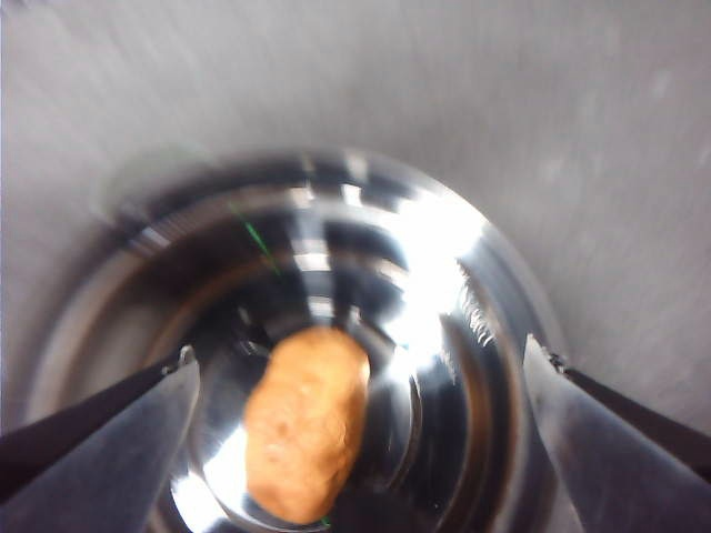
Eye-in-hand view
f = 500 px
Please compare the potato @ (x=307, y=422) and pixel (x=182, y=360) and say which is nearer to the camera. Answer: Pixel (x=182, y=360).
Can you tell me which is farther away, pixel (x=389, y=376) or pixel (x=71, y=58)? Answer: Pixel (x=71, y=58).
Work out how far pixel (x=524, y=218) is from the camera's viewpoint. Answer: 39.0 centimetres.
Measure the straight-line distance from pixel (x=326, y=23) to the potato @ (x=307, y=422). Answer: 39.8 centimetres.
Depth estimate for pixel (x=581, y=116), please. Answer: 42.9 centimetres.
